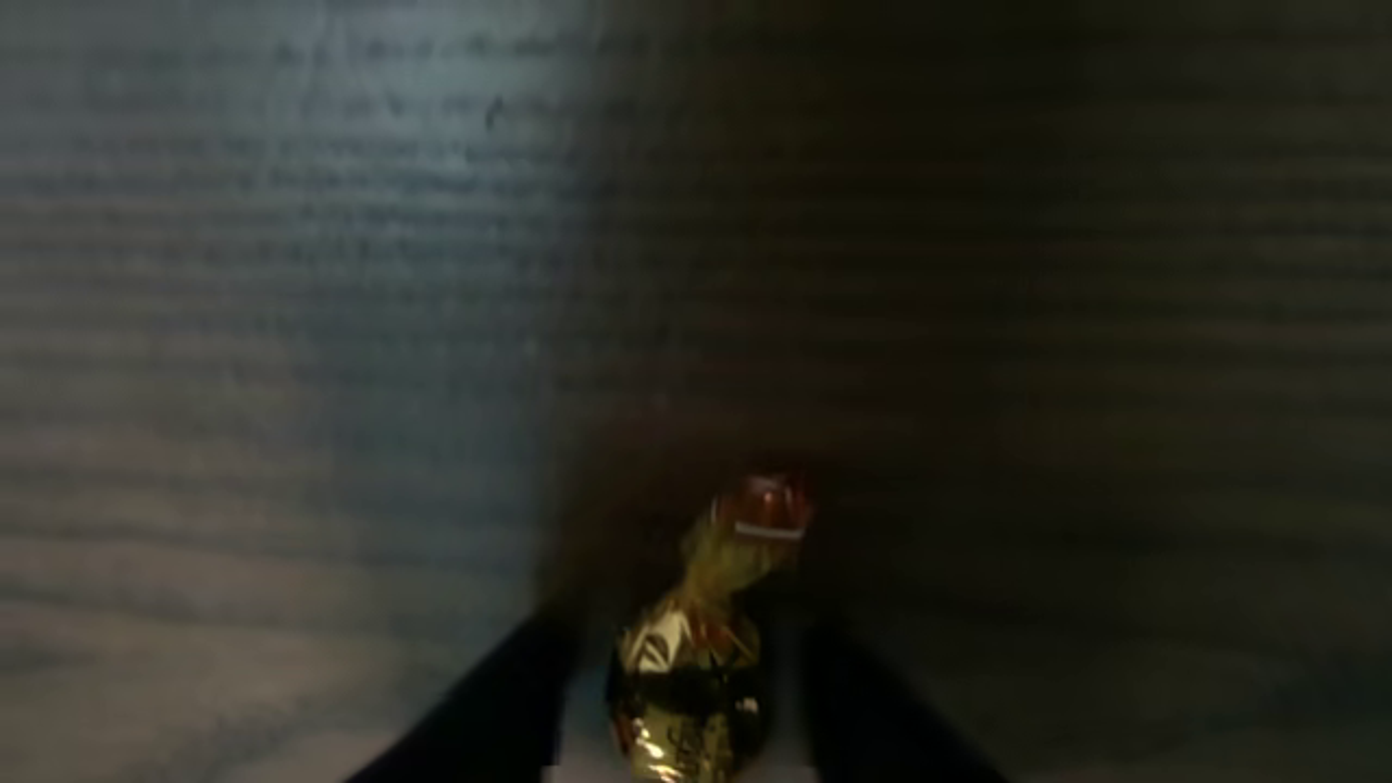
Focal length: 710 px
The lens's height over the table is 0.075 m.
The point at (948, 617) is 0.000 m above the table.
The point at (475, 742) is 0.028 m above the table.
